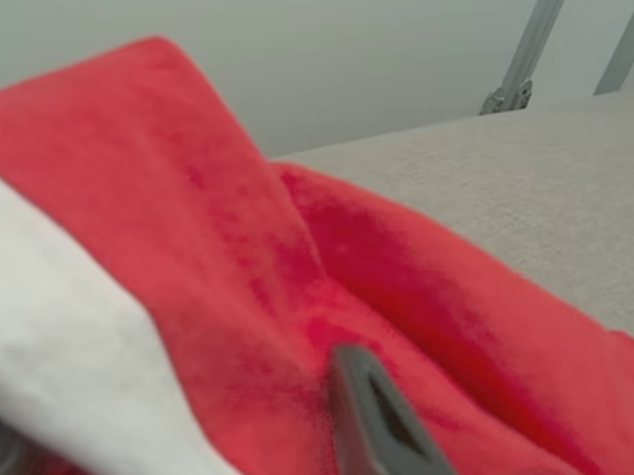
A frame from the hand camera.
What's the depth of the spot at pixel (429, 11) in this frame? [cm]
Around 96.0 centimeters.

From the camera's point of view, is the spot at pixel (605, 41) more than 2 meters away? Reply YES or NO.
NO

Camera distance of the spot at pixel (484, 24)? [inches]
Maybe 41.8 inches.

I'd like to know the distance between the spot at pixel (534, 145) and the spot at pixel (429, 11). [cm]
About 49.5 centimeters.

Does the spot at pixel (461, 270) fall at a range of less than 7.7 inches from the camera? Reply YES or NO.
YES

